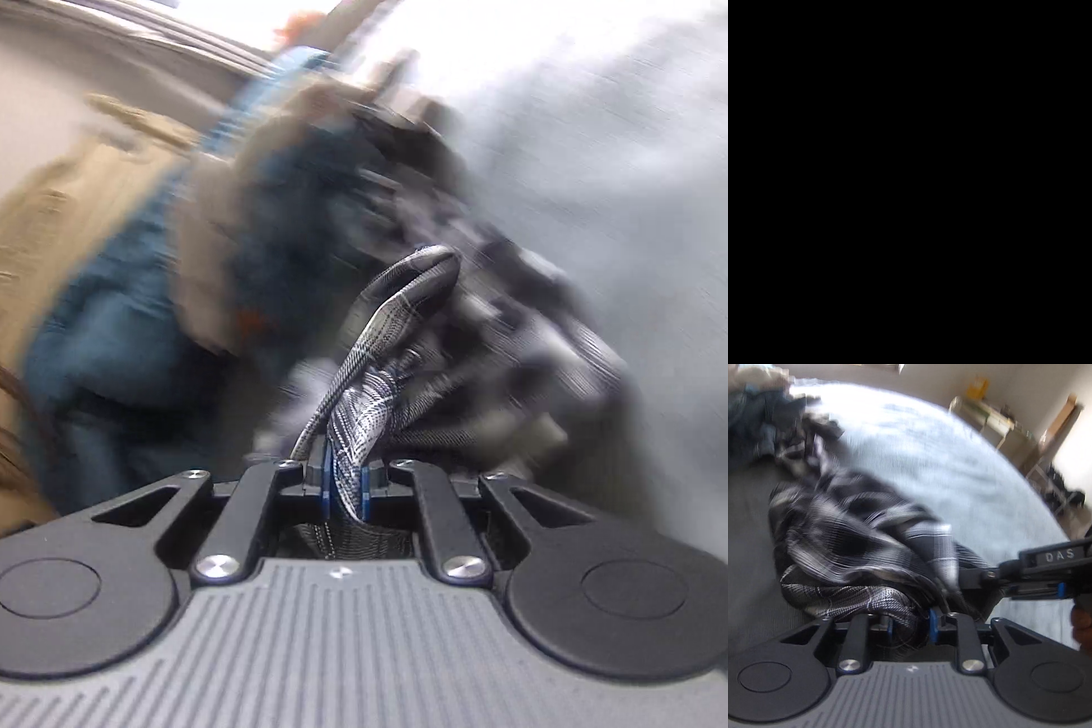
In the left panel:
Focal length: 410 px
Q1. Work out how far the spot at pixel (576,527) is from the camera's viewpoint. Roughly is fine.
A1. About 0.07 metres

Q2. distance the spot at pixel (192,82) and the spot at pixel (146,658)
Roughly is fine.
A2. About 2.07 metres

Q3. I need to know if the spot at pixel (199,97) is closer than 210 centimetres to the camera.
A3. Yes

